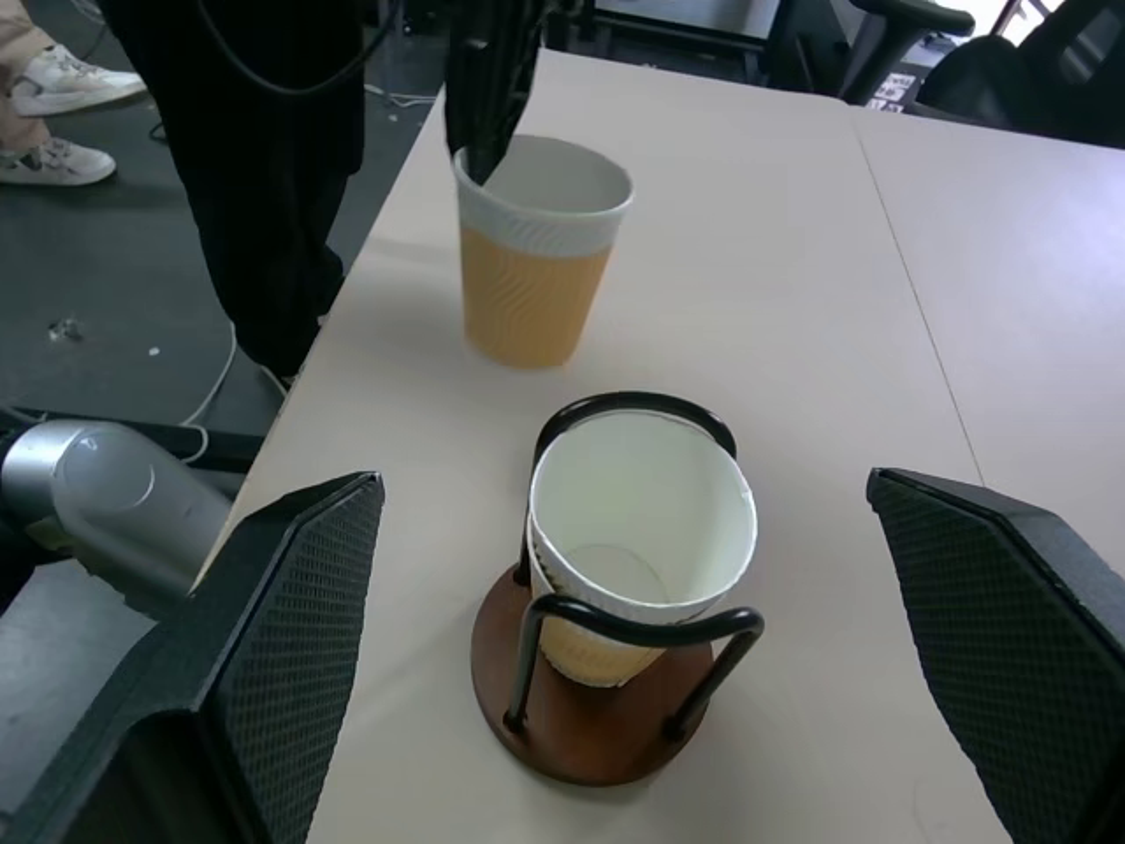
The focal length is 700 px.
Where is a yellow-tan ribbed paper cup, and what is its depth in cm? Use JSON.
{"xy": [540, 224], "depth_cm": 27.0}
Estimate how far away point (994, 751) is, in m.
0.074
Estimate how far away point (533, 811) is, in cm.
26.4
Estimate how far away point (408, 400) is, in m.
0.383
